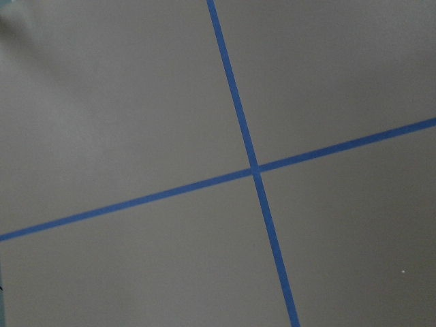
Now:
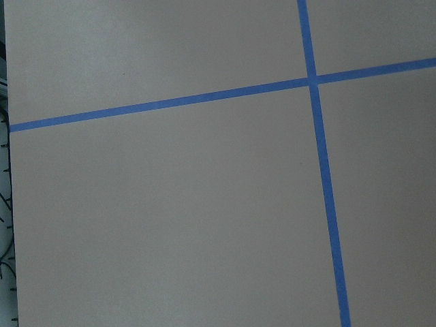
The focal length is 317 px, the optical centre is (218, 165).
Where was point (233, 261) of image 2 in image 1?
out of view
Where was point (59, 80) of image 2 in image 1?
[18, 169]
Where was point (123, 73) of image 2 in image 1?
[77, 158]
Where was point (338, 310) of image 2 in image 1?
out of view
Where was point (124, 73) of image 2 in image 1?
[77, 158]
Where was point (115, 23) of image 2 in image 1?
[66, 113]
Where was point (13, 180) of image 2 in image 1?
out of view
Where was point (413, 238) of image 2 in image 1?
[353, 288]
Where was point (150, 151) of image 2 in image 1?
[107, 229]
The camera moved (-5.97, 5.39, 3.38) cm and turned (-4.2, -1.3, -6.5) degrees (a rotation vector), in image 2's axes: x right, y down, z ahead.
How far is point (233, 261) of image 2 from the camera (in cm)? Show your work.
Same point in image 1: out of view, so can't triangulate
Depth ≈ 36.2 cm
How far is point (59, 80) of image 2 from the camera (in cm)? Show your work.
Same point in image 1: (18, 169)
Lens distortion: small
Without the rotation = (18, 169) rotated by (4.2, 1.3, 6.5) degrees = (29, 124)
Disparity in y = 124 − 80 = 44 px
Pixels from centre = 124 − 165 = -41 px
Depth = (focal length × move down − pixels from centre × move ahead) / disparity = (317 × 5.39 − (-41) × 3.38) / 44 = (1708.63 − (-138.58)) / 44 = 1847.21 / 44 = 42.0 cm
